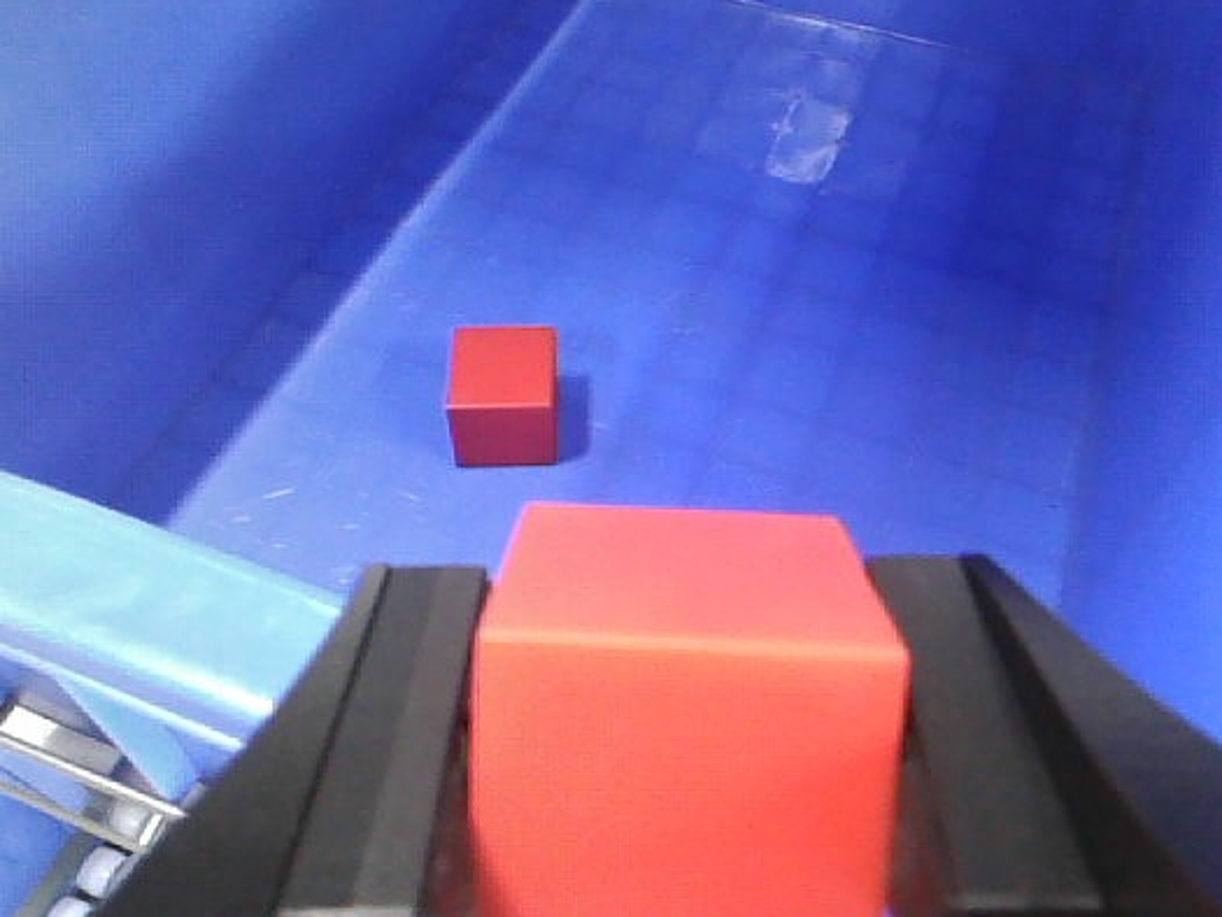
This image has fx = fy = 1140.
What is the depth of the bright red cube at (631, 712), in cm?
8.9
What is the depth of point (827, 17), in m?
0.586
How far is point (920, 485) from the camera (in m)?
0.401
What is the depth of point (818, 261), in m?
0.475
